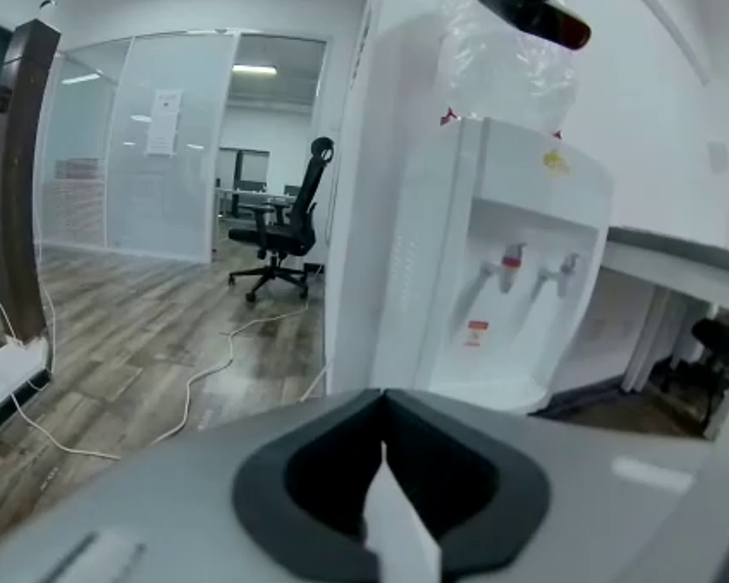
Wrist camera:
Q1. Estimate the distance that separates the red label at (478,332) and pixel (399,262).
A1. Measured in 3D, the distance from the red label at (478,332) to pixel (399,262) is 0.20 m.

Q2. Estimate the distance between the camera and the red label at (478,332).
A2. The picture puts the red label at (478,332) at a depth of 0.37 m.

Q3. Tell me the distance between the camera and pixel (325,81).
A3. Pixel (325,81) appears at a camera distance of 1.93 m.

